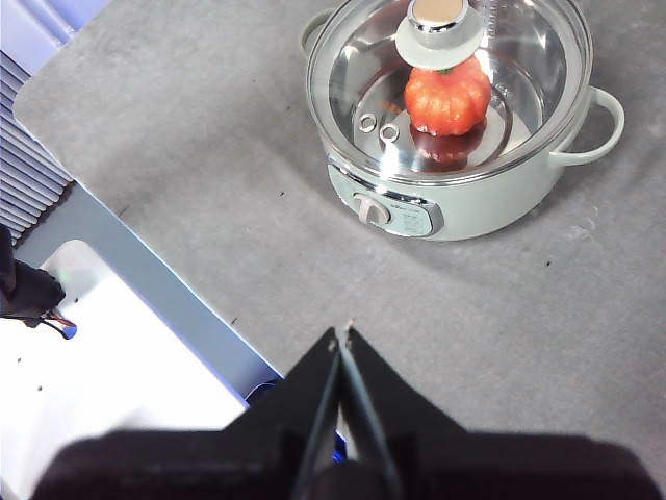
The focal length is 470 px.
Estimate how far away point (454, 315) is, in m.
0.463
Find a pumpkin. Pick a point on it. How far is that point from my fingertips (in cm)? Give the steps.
Where the fingertips would meet: pixel (340, 339), depth ≈ 13.4 cm
Pumpkin: pixel (449, 96), depth ≈ 43.2 cm
Forward = object depth - fingertip depth = 43.2 - 13.4 = 29.8 cm
Right of the fingertips ≈ 9.9 cm
Down from the fingertips ≈ -16.6 cm
Total distance = √(forward² + right² + down²) = √(29.8² + 9.9² + (-16.6)²) = 35.5 cm
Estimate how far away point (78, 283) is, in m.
0.566
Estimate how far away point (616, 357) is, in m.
0.418
